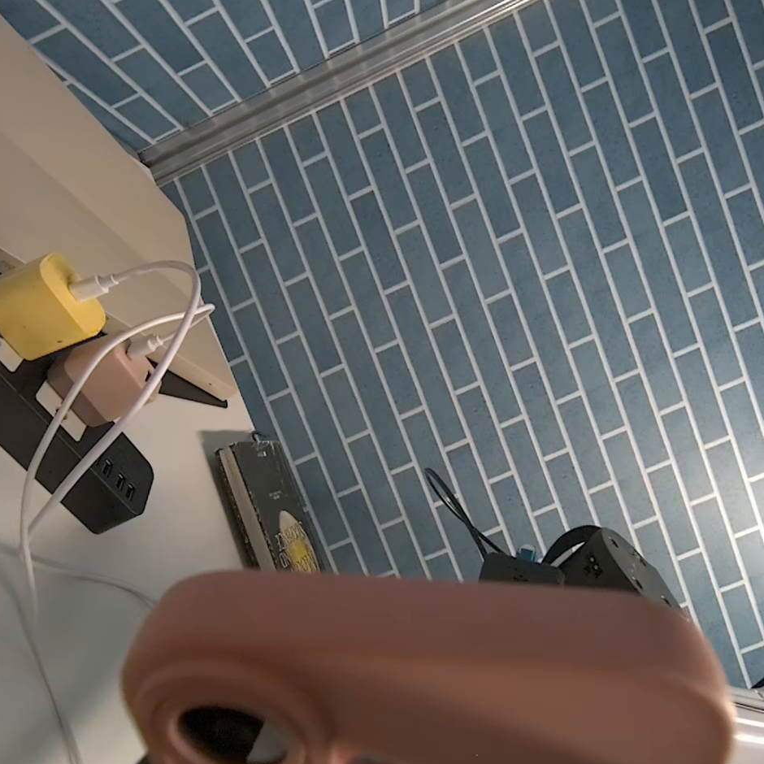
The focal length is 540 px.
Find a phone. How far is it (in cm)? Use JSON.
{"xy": [425, 702], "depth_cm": 6.0}
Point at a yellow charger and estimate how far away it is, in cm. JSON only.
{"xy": [24, 299], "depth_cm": 28.5}
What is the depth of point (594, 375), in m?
0.740
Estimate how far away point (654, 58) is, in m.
0.709
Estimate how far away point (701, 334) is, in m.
0.732
